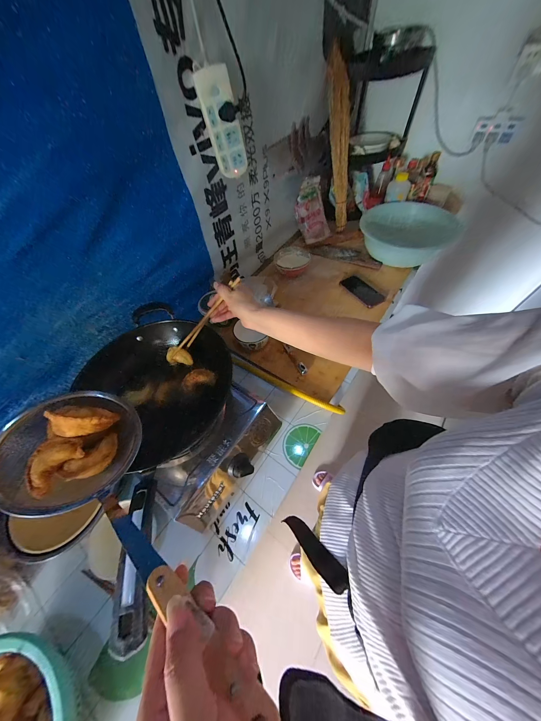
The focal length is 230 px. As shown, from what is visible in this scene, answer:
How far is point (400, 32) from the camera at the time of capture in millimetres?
715

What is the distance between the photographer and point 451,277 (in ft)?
3.739

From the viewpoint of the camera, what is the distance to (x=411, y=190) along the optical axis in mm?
994

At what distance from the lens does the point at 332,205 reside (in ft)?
3.512

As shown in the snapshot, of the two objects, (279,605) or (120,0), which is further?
(279,605)

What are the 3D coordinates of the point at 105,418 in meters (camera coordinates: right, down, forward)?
(-0.225, 0.079, 0.313)

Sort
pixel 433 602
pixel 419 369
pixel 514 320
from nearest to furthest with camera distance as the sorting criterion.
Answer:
pixel 433 602 → pixel 514 320 → pixel 419 369

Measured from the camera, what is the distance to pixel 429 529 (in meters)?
0.181

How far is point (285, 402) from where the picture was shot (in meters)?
0.681

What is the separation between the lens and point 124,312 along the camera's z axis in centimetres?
57.0

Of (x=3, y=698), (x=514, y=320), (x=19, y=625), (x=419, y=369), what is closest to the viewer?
(x=514, y=320)

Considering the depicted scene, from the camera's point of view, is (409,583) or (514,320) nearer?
(409,583)

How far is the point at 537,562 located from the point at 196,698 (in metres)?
0.210

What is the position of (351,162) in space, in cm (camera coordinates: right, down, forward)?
(34.5, -84.7, 97.9)

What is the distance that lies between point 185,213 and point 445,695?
79.8 cm

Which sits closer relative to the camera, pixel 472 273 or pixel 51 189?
pixel 51 189

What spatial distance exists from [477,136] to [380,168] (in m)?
0.342

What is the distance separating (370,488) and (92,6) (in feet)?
2.668

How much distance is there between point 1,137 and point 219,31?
0.432 meters

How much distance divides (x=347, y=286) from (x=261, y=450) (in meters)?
0.662

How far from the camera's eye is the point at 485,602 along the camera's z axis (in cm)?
13.8

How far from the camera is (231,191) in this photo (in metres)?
0.659

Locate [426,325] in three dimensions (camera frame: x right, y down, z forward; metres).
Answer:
(0.205, -0.045, 0.301)
